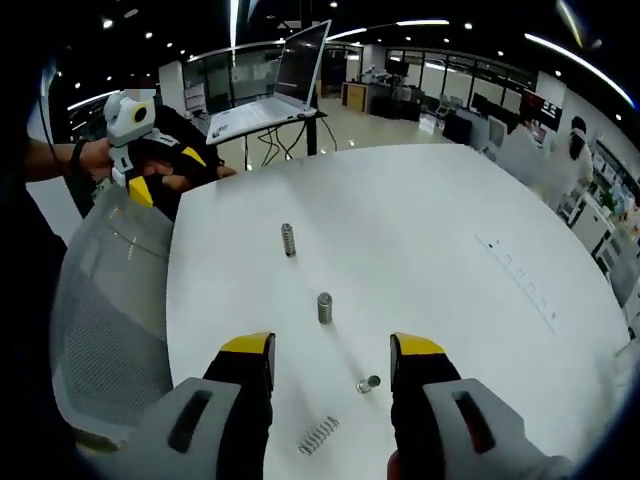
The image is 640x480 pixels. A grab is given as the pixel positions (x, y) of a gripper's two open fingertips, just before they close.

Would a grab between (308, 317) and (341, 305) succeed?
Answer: Yes

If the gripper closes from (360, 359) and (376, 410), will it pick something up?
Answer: Yes

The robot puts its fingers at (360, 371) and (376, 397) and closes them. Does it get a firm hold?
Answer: Yes

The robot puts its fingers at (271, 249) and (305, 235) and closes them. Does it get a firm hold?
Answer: Yes

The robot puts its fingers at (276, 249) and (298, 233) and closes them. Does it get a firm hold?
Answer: Yes

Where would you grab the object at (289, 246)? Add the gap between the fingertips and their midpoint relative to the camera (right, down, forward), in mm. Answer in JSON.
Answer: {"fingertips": [[277, 246], [300, 236]], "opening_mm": 37, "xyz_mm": [-57, -4, 304]}

